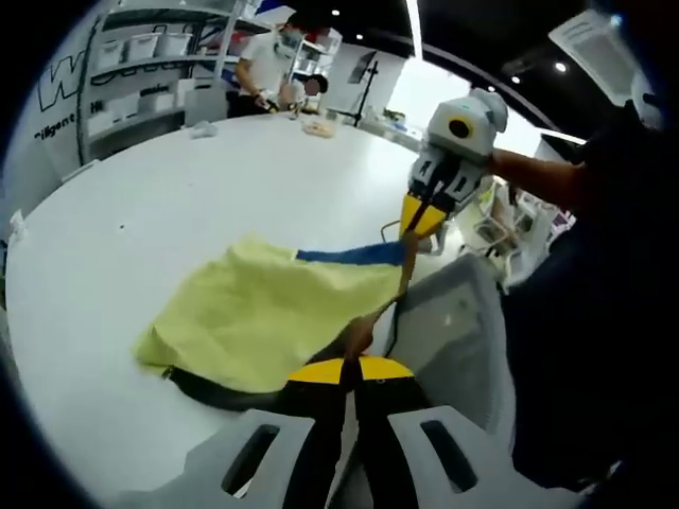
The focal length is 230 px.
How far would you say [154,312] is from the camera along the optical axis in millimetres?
238

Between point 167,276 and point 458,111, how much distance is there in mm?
466

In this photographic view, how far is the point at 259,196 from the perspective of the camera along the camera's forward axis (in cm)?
54.0

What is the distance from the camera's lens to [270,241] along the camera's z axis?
43.4 centimetres

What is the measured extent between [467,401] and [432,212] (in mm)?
235

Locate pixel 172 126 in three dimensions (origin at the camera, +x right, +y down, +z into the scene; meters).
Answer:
(-1.980, -1.472, 1.718)

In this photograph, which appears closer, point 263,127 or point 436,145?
point 436,145

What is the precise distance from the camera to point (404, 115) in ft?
11.479

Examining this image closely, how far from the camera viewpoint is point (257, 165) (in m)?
0.669

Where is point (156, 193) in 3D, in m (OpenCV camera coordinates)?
(-0.489, -0.158, 0.422)

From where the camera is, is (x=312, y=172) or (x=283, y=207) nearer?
(x=283, y=207)

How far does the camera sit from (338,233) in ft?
1.720

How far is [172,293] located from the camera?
27.2 centimetres

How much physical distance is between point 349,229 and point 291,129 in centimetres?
95.7

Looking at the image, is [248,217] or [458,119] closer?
[458,119]

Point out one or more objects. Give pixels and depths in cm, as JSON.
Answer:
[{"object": "pale yellow cloth garment", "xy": [255, 313], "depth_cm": 28.0}, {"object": "round white desk", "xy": [159, 202], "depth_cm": 40.5}]

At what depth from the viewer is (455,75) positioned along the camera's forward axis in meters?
3.505

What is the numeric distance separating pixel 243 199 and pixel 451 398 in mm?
582
